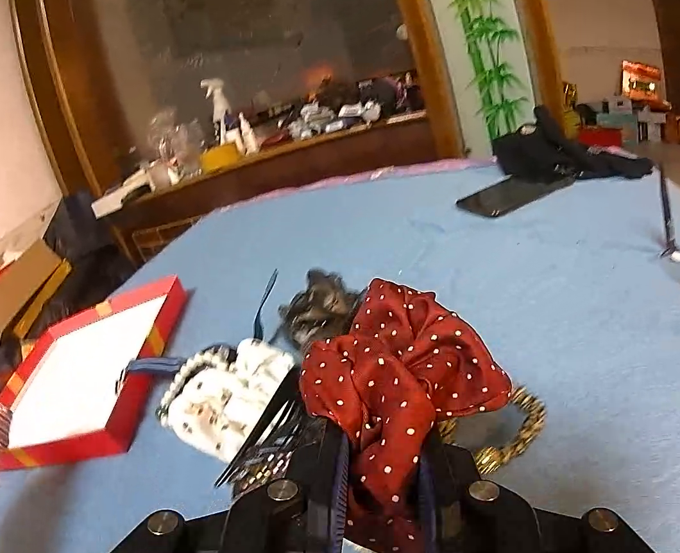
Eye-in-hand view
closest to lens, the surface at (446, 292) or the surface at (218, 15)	The surface at (446, 292).
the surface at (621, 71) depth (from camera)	288.0 centimetres.
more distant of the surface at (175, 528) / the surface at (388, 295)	The surface at (388, 295).
